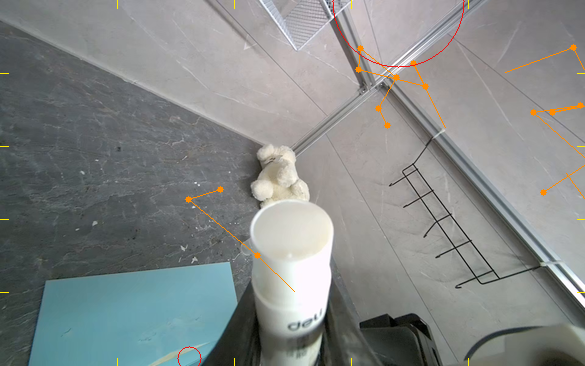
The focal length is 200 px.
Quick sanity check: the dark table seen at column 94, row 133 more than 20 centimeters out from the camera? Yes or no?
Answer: yes
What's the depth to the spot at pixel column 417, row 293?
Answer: 60.6 centimeters, roughly.
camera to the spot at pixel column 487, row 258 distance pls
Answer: Roughly 53.5 centimeters.
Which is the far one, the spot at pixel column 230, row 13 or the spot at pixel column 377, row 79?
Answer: The spot at pixel column 377, row 79 is more distant.
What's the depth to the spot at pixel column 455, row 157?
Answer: The spot at pixel column 455, row 157 sits about 59.0 centimeters away.
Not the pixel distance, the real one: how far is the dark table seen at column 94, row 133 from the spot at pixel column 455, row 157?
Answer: About 82.0 centimeters apart.
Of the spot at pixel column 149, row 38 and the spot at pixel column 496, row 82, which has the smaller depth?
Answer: It's the spot at pixel column 149, row 38.
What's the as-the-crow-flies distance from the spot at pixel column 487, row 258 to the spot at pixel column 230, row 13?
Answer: Approximately 83.2 centimeters.
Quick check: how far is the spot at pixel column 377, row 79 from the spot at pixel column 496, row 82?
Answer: The distance is about 33.2 centimeters.
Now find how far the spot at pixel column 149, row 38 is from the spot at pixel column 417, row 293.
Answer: About 89.7 centimeters, straight-line.
